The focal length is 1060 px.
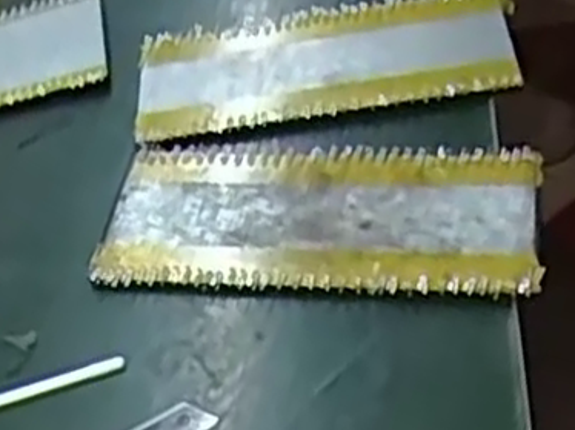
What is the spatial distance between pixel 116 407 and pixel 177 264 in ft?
0.236

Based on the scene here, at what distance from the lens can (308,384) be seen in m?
0.439

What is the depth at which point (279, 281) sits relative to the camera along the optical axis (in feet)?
1.527

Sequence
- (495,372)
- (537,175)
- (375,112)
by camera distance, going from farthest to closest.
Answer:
1. (375,112)
2. (537,175)
3. (495,372)

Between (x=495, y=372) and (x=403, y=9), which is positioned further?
(x=403, y=9)

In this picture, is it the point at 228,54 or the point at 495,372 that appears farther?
the point at 228,54

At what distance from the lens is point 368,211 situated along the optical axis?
0.484 meters

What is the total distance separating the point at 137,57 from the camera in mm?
575

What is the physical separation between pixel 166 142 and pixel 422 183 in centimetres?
13.2

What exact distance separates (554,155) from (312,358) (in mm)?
752

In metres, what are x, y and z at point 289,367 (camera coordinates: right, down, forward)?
(0.001, 0.064, 0.446)

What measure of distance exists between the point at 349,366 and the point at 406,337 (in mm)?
27

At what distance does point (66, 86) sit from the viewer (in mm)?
572

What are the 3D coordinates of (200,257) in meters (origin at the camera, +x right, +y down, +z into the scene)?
(-0.039, 0.019, 0.481)

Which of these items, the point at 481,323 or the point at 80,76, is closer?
the point at 481,323

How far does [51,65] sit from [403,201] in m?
0.224

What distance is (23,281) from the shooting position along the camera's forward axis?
48.9 centimetres

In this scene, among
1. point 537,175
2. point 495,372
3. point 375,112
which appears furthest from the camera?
point 375,112

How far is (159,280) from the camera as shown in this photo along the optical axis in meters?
0.479

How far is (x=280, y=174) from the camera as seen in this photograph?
508mm

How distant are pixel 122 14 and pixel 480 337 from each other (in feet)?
0.989

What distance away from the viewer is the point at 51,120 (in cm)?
56.3

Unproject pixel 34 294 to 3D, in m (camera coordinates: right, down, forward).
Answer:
(-0.116, 0.036, 0.485)
